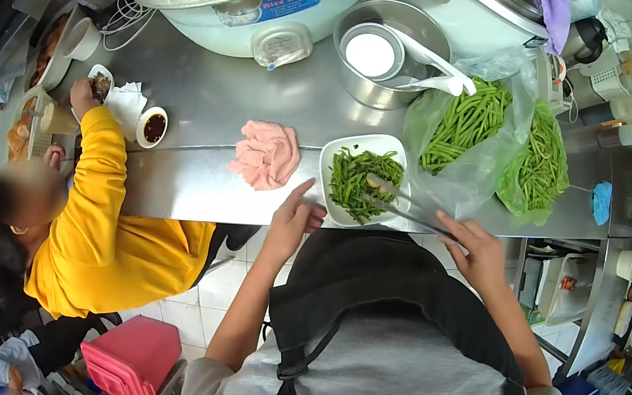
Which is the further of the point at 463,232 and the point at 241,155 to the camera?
the point at 241,155

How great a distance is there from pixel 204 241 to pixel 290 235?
1.612 ft

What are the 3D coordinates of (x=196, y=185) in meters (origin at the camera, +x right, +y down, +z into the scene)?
(-0.239, -0.026, 0.491)

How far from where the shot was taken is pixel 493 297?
0.986 ft

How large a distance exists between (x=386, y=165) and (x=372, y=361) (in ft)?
1.091

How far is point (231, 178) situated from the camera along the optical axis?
488 millimetres

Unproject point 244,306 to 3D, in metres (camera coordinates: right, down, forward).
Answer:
(-0.101, 0.150, 0.337)

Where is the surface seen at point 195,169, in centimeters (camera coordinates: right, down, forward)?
(-24.3, -5.9, 49.2)

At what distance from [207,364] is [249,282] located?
0.135 meters

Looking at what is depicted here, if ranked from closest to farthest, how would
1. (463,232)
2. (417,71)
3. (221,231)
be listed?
1. (463,232)
2. (417,71)
3. (221,231)

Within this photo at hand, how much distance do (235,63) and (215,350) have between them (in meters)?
0.542

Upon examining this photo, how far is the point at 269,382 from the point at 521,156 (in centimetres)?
51.9

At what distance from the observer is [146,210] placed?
0.501 m

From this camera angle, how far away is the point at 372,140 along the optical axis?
46.2 centimetres

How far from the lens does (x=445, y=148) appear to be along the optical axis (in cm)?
40.8

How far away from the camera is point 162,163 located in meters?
0.498

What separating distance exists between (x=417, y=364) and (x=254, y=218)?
0.393m

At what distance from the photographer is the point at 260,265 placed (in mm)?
367

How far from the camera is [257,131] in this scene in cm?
47.0

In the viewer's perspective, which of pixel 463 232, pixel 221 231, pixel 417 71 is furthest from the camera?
pixel 221 231

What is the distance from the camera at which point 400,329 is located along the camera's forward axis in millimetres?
192
